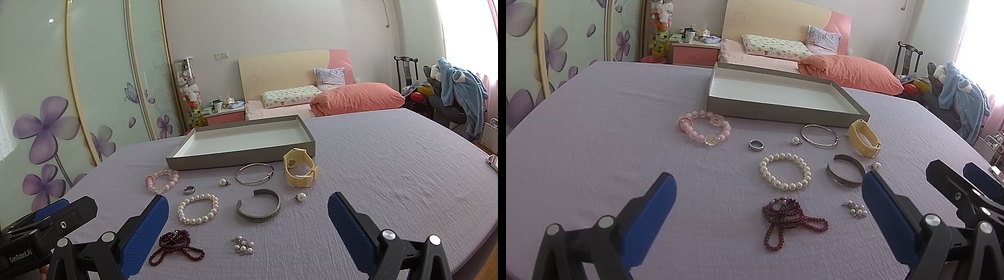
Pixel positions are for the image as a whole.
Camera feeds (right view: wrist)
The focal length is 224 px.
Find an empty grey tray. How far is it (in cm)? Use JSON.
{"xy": [782, 94], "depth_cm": 52.5}
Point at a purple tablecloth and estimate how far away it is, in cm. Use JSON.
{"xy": [589, 152], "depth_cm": 22.4}
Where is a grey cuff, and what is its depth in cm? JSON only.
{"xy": [845, 175], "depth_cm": 30.5}
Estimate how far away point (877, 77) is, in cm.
144.6
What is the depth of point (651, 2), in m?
1.774
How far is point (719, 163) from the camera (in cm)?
27.8
